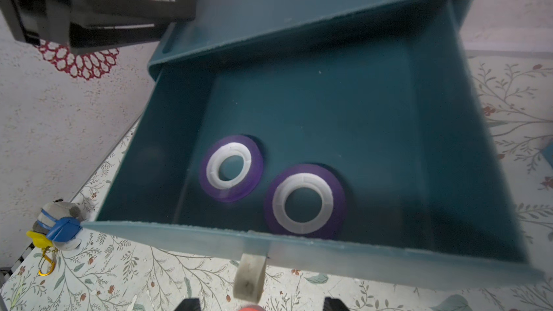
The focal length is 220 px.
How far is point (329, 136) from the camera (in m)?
0.16
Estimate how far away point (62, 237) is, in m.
0.42
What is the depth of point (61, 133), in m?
0.52
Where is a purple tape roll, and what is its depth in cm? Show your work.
Position in the image: (231, 190)
Edges: (206, 192), (256, 145)
Apparent size = √((256 - 206)² + (192 - 145)²) = 69 px
True size ≈ 5.2 cm
Depth = focal length × true size / apparent size = 220 × 5.2 / 69 = 16.6 cm
